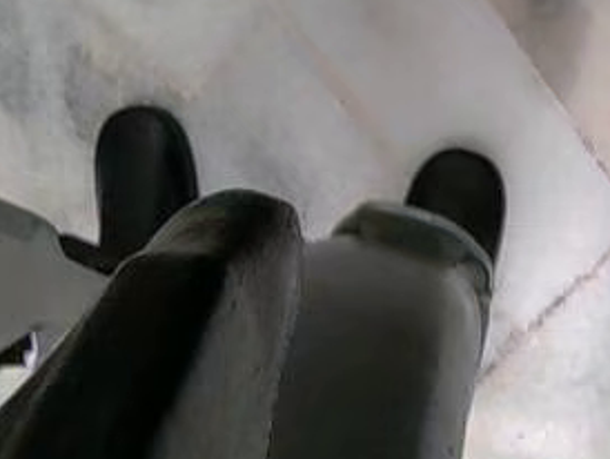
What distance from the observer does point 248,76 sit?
0.643 meters

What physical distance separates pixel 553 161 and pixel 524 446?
0.203 m

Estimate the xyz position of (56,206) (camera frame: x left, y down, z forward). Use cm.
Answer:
(17.8, -1.9, 68.9)

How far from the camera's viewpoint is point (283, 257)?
100mm

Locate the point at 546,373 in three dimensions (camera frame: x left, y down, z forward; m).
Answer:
(-0.170, 0.101, 0.627)

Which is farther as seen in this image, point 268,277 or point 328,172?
point 328,172

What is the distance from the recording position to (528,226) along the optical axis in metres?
0.614

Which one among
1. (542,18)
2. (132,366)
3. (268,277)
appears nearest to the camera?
(132,366)

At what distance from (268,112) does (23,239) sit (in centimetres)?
20.5

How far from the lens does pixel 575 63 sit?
58.9 centimetres

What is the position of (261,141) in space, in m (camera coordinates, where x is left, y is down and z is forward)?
(0.030, -0.064, 0.648)

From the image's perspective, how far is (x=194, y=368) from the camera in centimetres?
7.1

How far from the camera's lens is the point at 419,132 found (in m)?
0.621

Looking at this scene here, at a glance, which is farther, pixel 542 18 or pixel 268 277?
pixel 542 18

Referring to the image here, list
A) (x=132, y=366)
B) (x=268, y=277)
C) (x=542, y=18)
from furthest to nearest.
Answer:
1. (x=542, y=18)
2. (x=268, y=277)
3. (x=132, y=366)

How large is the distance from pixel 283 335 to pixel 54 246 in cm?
47.9

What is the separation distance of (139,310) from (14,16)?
65.1cm

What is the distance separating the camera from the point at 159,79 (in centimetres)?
65.7

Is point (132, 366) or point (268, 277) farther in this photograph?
point (268, 277)

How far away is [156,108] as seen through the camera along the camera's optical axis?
658 mm

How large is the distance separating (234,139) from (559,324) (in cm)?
26.4

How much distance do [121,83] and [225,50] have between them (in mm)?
81

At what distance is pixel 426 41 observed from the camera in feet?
2.003
